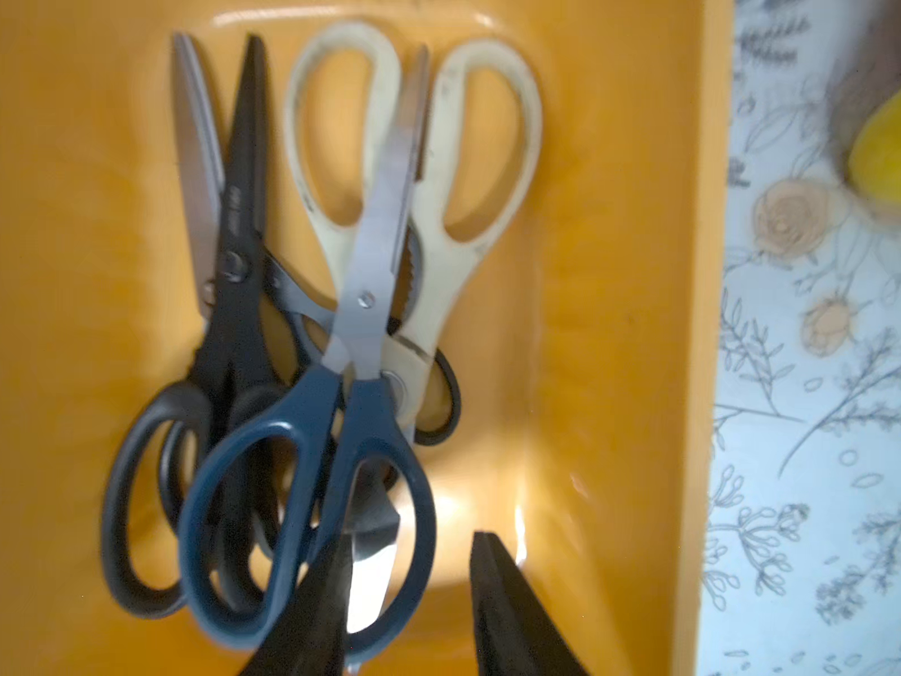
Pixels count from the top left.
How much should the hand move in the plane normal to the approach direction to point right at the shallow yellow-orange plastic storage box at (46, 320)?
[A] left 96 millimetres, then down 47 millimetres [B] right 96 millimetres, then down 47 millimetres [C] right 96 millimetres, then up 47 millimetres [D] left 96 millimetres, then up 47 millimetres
[D] left 96 millimetres, then up 47 millimetres
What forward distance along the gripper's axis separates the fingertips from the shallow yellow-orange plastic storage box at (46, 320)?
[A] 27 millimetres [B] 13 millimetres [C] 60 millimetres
[A] 27 millimetres
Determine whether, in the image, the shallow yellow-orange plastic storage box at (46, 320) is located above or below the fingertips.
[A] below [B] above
[B] above
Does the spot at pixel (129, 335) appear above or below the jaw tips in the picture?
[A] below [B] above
[B] above
